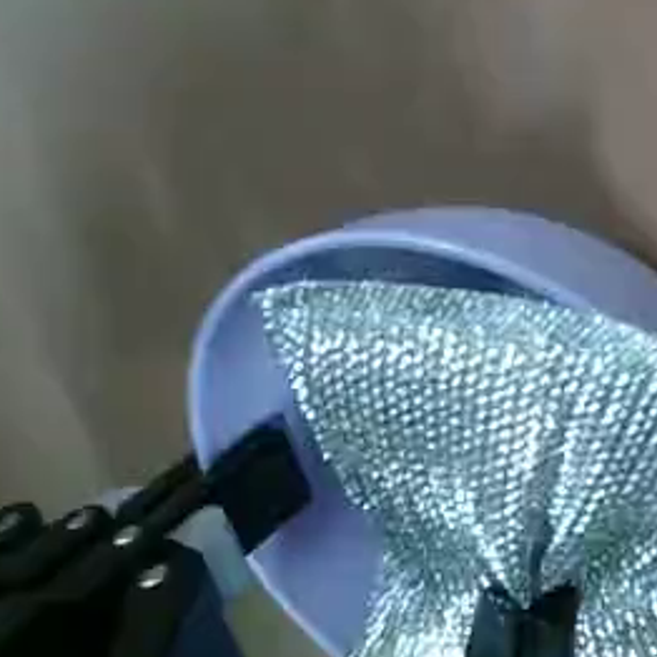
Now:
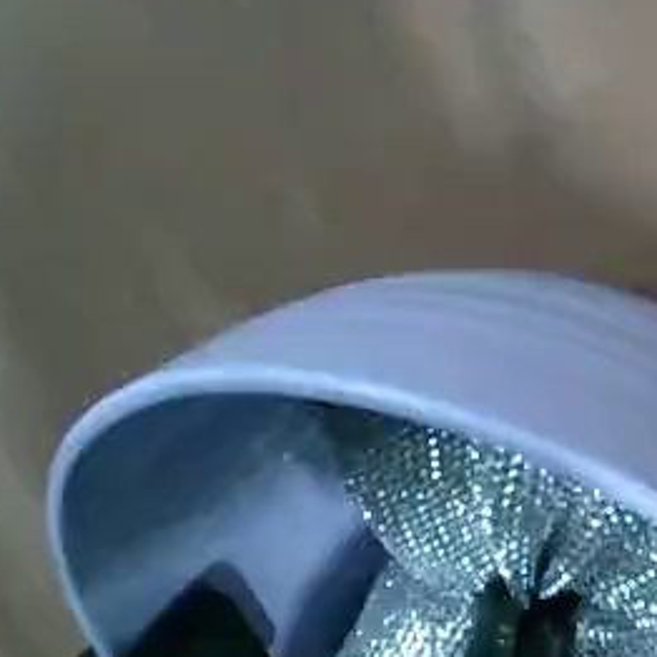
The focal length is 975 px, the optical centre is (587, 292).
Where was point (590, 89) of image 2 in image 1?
[572, 116]
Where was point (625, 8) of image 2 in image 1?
[600, 70]
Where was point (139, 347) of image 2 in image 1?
[201, 276]
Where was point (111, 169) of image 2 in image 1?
[214, 139]
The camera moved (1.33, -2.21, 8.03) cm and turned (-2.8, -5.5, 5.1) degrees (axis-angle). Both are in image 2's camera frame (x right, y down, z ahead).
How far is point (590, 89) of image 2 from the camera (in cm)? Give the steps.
In image 1: (572, 116)
Lens distortion: small
Without the rotation = (572, 116) rotated by (2.8, 5.5, -5.1) degrees = (648, 64)
Disparity in x = 648 − 590 = 58 px
Pixels from centre = 648 − 587 = 61 px
Depth = (focal length × move right − pixels from centre × move ahead) ÷ disparity = (975 × 1.33 − 61 × 8.03) ÷ 58 = (1296.75 − 489.83) ÷ 58 = 806.92 ÷ 58 = 13.9 cm
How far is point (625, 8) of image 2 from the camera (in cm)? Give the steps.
In image 1: (600, 70)
Lens distortion: small
Without the rotation = (600, 70) rotated by (2.8, 5.5, -5.1) degrees = (672, 14)
Disparity in x = 672 − 625 = 47 px
Pixels from centre = 672 − 587 = 85 px
Depth = (focal length × move right − pixels from centre × move ahead) ÷ disparity = (975 × 1.33 − 85 × 8.03) ÷ 47 = (1296.75 − 682.55) ÷ 47 = 614.2 ÷ 47 = 13.1 cm
